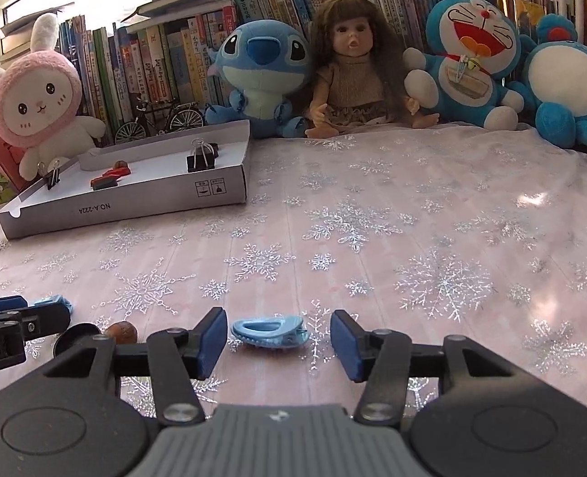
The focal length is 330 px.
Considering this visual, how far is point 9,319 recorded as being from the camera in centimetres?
12.1

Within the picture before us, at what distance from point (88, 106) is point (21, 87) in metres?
0.18

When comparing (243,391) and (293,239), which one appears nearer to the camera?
(243,391)

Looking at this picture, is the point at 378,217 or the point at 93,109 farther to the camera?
the point at 93,109

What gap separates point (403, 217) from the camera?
0.841ft

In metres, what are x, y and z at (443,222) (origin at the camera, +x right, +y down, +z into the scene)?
(0.116, -0.012, 0.244)

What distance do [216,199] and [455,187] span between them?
22.2 centimetres

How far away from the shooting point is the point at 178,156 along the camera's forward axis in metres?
0.46

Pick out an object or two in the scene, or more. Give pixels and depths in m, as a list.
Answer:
- light blue hair clip [270,330]: 0.161 m
- pale pink tablecloth [375,199]: 0.287 m

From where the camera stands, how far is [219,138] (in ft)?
1.58

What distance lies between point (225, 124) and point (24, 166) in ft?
1.17

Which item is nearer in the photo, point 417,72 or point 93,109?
point 417,72

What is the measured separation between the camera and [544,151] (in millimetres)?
360

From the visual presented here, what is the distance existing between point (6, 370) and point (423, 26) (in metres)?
0.77

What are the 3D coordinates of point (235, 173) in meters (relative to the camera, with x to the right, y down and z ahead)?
(-0.051, -0.057, 0.287)

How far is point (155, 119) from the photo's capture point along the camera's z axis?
565 millimetres

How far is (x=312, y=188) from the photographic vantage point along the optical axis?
0.32 meters

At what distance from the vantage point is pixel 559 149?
0.37 metres
